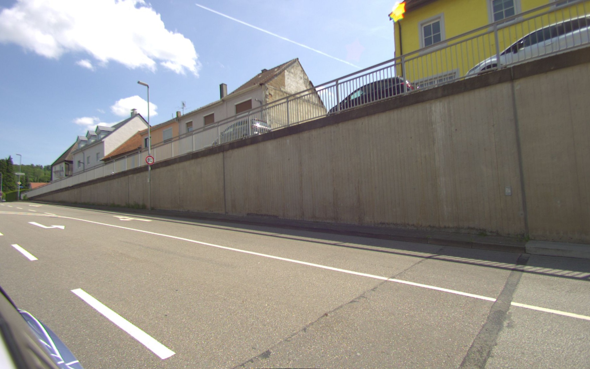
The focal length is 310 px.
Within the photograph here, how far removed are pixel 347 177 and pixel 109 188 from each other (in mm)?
22842

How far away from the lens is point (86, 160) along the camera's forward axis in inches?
1971

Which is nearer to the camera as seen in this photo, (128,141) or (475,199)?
(475,199)

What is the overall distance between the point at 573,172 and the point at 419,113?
150 inches

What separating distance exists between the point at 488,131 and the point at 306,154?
6058 millimetres

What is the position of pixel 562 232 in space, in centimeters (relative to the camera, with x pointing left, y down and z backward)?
(-621, 109, -700)

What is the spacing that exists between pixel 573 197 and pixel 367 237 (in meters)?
4.76

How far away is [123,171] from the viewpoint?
2421 centimetres

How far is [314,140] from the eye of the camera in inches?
460

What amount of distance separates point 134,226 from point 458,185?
42.6ft

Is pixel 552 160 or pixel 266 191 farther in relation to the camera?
pixel 266 191

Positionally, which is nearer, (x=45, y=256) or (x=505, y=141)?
(x=45, y=256)

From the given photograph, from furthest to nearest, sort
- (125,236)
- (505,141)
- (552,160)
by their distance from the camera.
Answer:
(125,236)
(505,141)
(552,160)

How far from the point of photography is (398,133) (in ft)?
31.3

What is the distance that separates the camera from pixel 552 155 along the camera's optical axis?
23.5ft

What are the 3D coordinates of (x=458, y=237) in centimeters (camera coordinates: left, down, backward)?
(-438, 137, -796)

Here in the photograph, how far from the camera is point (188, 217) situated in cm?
1659

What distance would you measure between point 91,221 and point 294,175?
11.7 m

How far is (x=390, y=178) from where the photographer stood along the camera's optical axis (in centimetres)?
971

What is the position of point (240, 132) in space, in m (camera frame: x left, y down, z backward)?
(2.39, -2.36, -14.63)

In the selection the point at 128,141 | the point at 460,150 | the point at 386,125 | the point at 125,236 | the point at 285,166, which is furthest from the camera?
the point at 128,141

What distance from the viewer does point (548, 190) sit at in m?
7.19

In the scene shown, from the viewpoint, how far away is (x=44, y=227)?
14.0 meters
